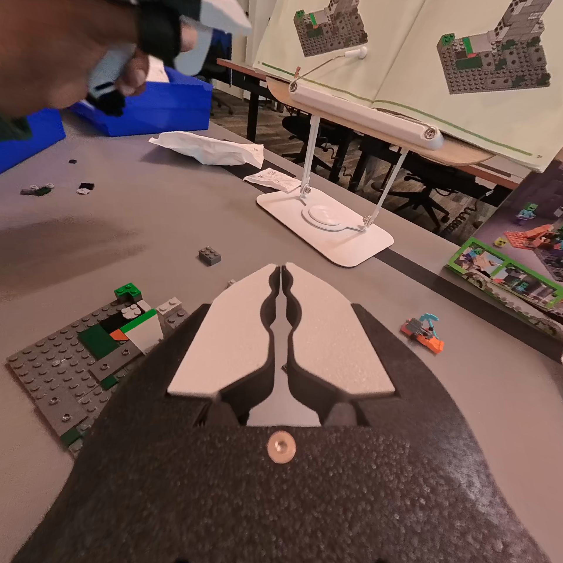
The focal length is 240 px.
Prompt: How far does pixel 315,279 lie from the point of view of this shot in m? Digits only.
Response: 0.111

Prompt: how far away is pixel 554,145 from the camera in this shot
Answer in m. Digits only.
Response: 0.228

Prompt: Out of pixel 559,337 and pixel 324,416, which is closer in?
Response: pixel 324,416

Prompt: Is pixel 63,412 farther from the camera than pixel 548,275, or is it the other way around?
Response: pixel 548,275

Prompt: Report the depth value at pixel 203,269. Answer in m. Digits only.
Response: 0.288

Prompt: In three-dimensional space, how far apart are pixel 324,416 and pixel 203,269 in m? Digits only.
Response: 0.248

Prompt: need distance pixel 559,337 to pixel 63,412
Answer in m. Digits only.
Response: 0.543

